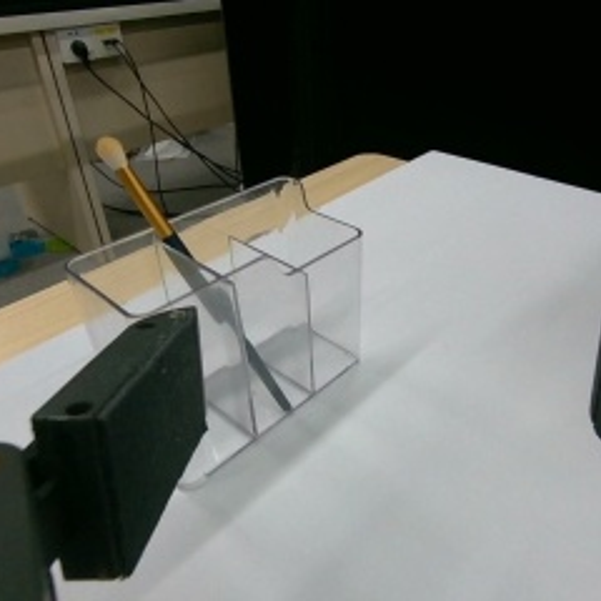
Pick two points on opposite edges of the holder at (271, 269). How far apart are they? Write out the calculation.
Real span ≈ 11.3 cm
Edges: (182, 215), (297, 404)
Apparent span = sqrt((297 - 182)^2 + (404 - 215)^2) = 221 px
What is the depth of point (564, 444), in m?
0.28
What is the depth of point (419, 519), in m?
0.24
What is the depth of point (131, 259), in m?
0.24
